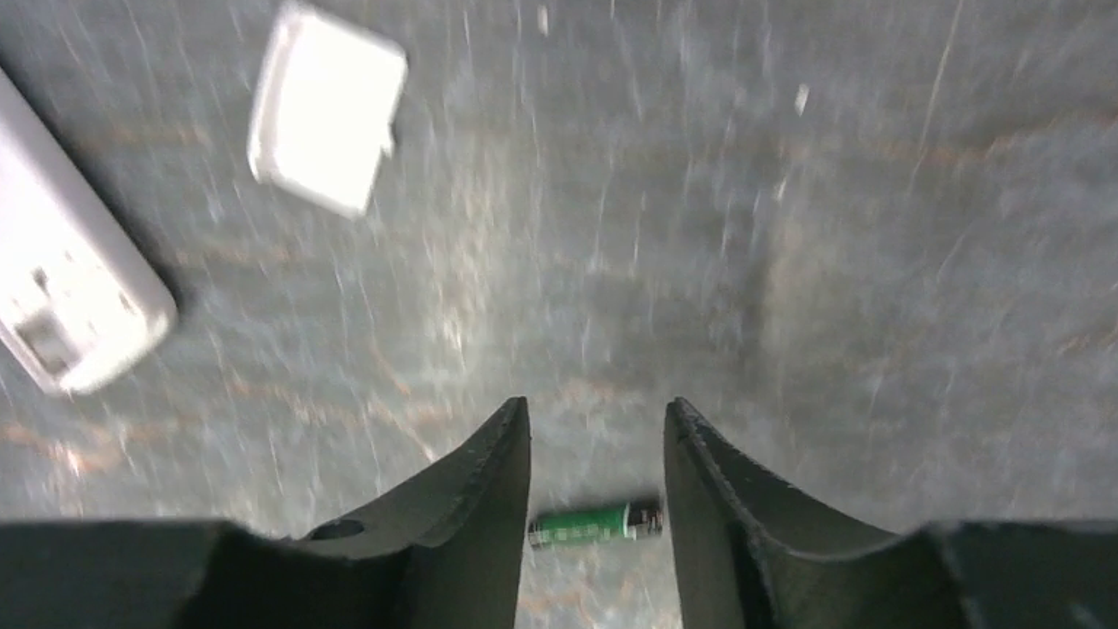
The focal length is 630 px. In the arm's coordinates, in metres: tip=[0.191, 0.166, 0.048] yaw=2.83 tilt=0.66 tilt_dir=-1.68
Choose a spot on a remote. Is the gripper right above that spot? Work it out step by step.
Remote: at (63, 300)
Going straight down, the gripper lands at: (620, 359)
Offset right in the picture ~ -0.179 m
Offset up in the picture ~ 0.016 m
Picture right, in the arm's axes = (cos(yaw), sin(yaw)) = (cos(2.83), sin(2.83)) = (-0.952, 0.307)
Picture up, in the arm's axes = (-sin(yaw), cos(yaw)) = (-0.307, -0.952)
Move = offset right * picture right + offset up * picture up = -0.179 * (-0.952, 0.307) + 0.016 * (-0.307, -0.952) = (0.165, -0.070) m
Target = tip + move = (0.191, 0.166) + (0.165, -0.070) = (0.356, 0.096) m
Length of the move = sqrt(0.165**2 + (-0.070)**2) = 0.179 m
Lined up (within 0.02 m)? 0.179 >= 0.02, so no
